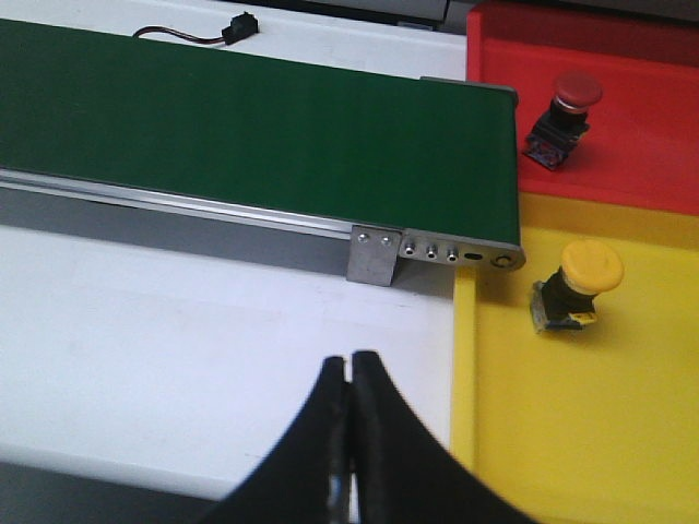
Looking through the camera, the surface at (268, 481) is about 3 inches away.
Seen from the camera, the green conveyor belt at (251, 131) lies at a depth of 15 inches.
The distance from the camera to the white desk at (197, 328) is 15 inches.
